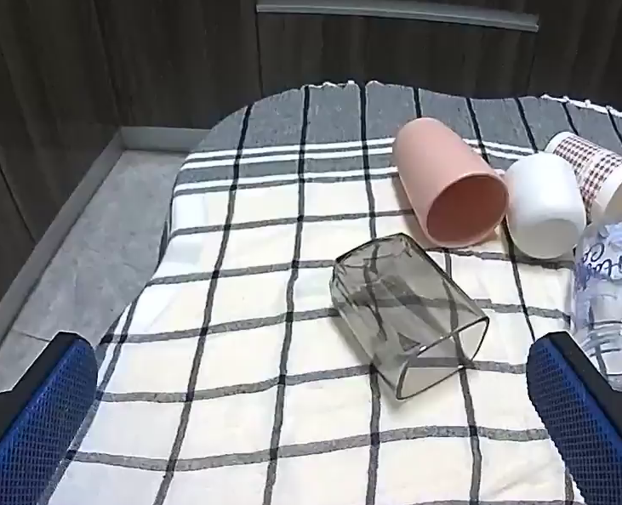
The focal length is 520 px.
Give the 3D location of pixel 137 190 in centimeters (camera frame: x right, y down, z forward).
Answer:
(-43.4, -14.9, 124.6)

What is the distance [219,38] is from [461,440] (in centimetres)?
101.9

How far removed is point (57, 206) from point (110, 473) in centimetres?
91.4

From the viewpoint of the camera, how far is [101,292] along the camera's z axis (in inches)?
40.59

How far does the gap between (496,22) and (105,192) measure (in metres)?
1.003

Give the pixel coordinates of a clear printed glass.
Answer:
(618, 303)

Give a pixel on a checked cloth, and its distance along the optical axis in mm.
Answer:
(284, 471), 295 mm

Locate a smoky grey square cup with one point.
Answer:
(408, 324)

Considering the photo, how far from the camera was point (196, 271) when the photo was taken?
0.408m

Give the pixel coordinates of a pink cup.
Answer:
(450, 184)

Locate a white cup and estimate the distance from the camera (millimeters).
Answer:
[544, 205], 374 millimeters

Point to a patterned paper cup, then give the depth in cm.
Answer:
[603,173], 39.2 cm

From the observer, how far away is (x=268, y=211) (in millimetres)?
459

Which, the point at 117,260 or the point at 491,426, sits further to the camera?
the point at 117,260

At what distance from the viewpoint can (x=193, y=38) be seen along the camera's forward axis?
1084 millimetres

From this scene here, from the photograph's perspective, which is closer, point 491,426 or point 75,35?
point 491,426

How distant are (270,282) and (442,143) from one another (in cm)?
18.1

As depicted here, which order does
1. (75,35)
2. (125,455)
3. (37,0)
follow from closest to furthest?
(125,455), (37,0), (75,35)

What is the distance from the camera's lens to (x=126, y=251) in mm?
1108

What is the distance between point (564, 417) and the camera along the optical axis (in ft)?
0.301

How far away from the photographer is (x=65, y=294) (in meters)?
1.019

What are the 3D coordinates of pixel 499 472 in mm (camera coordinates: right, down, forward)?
(114, 138, 286)

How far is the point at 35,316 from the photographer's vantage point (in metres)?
0.974
